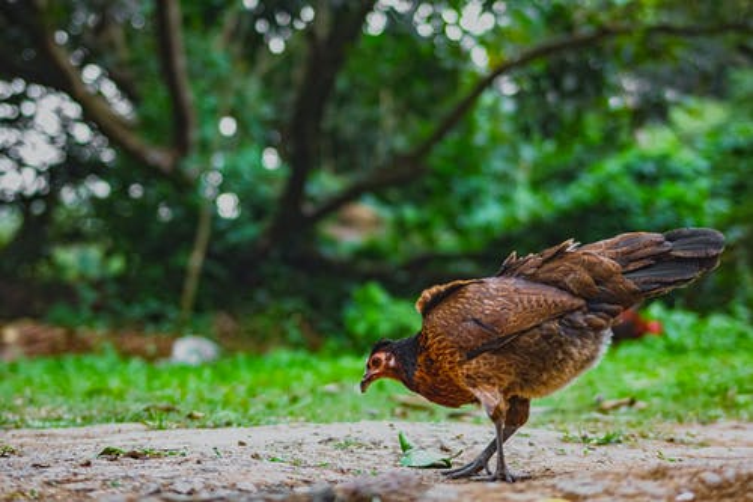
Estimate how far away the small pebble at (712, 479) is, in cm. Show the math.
Edges: (698, 478), (723, 478)
Actual size ≈ 8.0 cm
Size in the image = 723 - 698 = 25 px
Focal length ≈ 790 px
Distance = focal length * actual size / size in the image = 790 * 8.0 / 25 = 252.8 cm
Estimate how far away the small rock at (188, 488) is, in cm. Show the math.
Edges: (173, 485), (202, 486)
Actual size ≈ 9.7 cm
Size in the image = sqrt((202 - 173)^2 + (486 - 485)^2) = 29 px
Distance = focal length * actual size / size in the image = 790 * 9.7 / 29 = 264.2 cm
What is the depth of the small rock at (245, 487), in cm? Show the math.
Edges: (236, 485), (257, 488)
Actual size ≈ 7.4 cm
Size in the image = sqrt((257 - 236)^2 + (488 - 485)^2) = 21 px
Distance = focal length * actual size / size in the image = 790 * 7.4 / 21 = 278.4 cm
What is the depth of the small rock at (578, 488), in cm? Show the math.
Edges: (555, 488), (606, 488)
Actual size ≈ 16.3 cm
Size in the image = 606 - 555 = 51 px
Distance = focal length * actual size / size in the image = 790 * 16.3 / 51 = 252.5 cm
